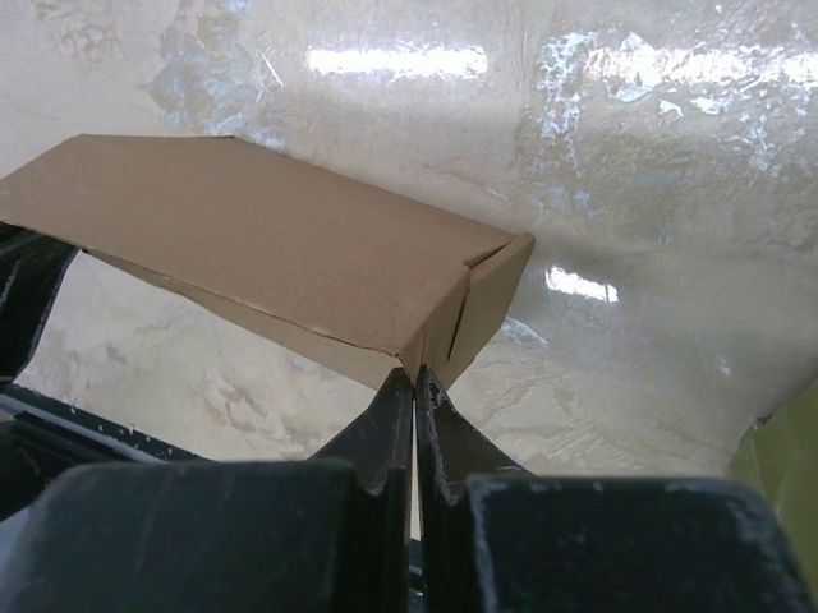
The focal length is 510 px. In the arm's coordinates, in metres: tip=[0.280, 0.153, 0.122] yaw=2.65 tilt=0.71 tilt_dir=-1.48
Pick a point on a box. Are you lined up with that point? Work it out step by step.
Box: pixel (367, 280)
Where the gripper would land if it went straight down: (457, 337)
Offset right in the picture ≈ -0.008 m
Offset up in the picture ≈ 0.031 m
Picture right, in the arm's axes = (cos(yaw), sin(yaw)) = (cos(2.65), sin(2.65)) = (-0.882, 0.472)
Picture up, in the arm's axes = (-sin(yaw), cos(yaw)) = (-0.472, -0.882)
Move = offset right × picture right + offset up × picture up = -0.008 × (-0.882, 0.472) + 0.031 × (-0.472, -0.882) = (-0.008, -0.031) m
Goal = tip + move = (0.280, 0.153) + (-0.008, -0.031) = (0.272, 0.122) m
Length of the move = √((-0.008)² + (-0.031)²) = 0.032 m
Lined up (within 0.02 m)? 0.032 ≥ 0.02, so no
